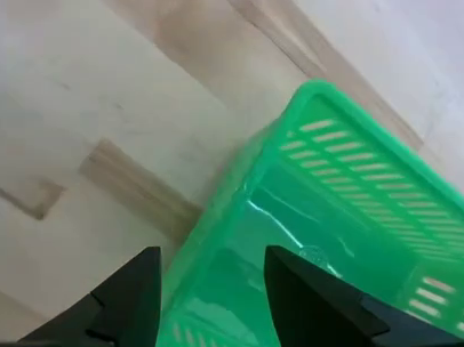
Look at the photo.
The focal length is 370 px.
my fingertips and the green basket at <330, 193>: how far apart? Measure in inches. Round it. 4
